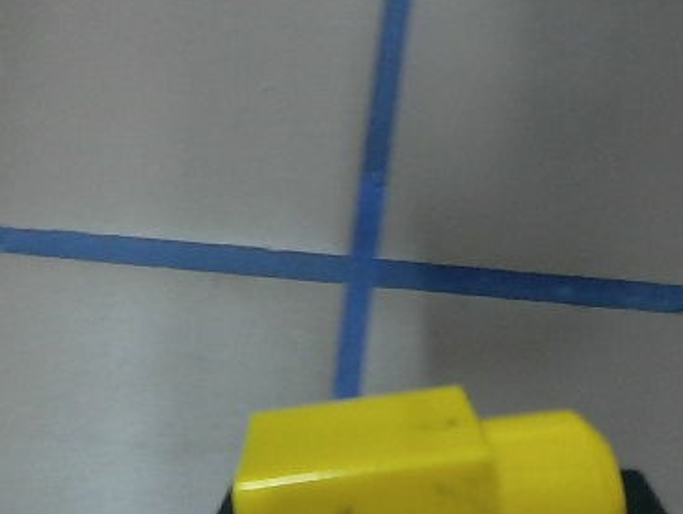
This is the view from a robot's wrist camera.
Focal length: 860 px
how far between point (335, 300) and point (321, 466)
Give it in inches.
Measured point to point, point (335, 300) and point (321, 466) are 7.5 inches apart.
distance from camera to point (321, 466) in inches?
Judging by eye, point (321, 466) is 4.8 inches from the camera.
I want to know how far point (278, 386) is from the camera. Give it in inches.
In camera coordinates, point (278, 386) has a depth of 12.4 inches.
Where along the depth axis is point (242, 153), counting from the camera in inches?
Judging by eye, point (242, 153) is 12.3 inches from the camera.
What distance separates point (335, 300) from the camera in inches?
In camera coordinates, point (335, 300) has a depth of 12.3 inches.
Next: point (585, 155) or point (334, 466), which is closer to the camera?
Point (585, 155) and point (334, 466) differ in depth, and the closer of them is point (334, 466).
